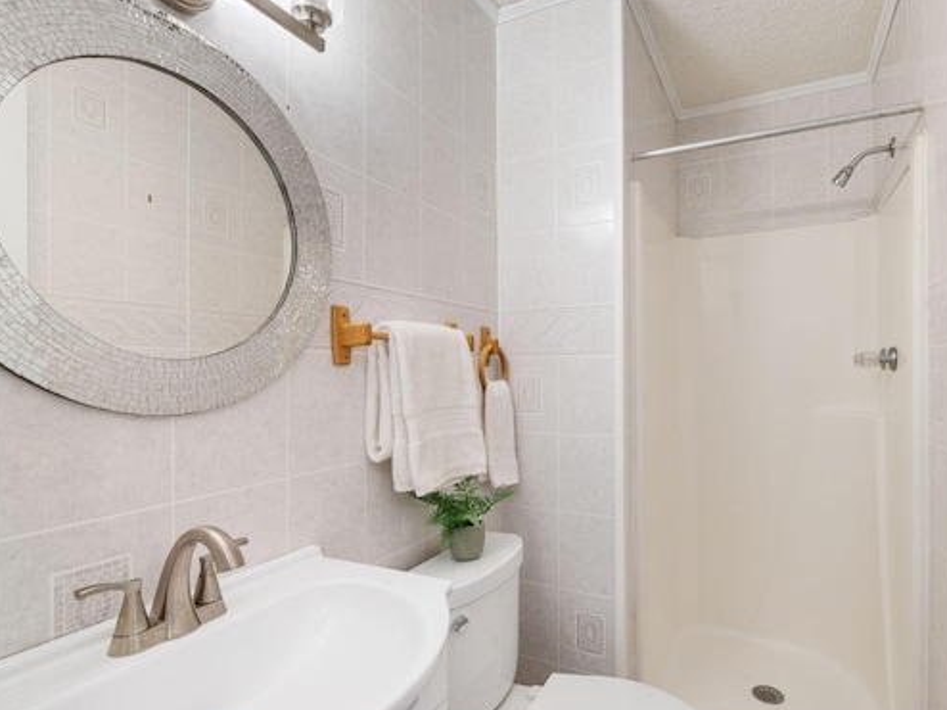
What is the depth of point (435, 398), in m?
1.251
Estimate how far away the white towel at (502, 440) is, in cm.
154.3
